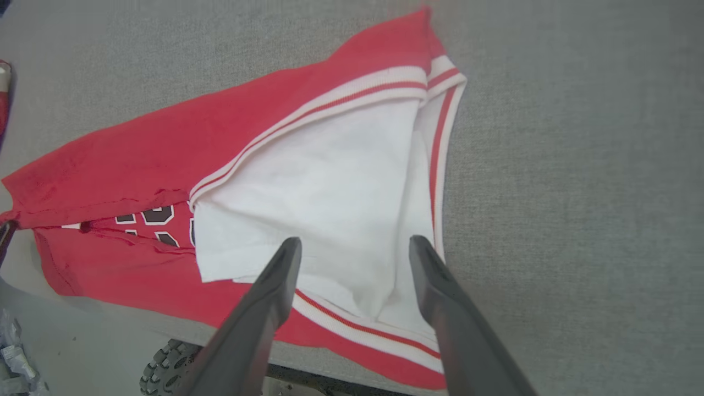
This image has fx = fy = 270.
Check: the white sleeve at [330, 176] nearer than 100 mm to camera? No
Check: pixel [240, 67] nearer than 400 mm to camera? Yes
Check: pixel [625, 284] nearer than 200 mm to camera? Yes
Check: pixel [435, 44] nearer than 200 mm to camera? Yes
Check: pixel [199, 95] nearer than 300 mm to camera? Yes
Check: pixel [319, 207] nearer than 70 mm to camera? No
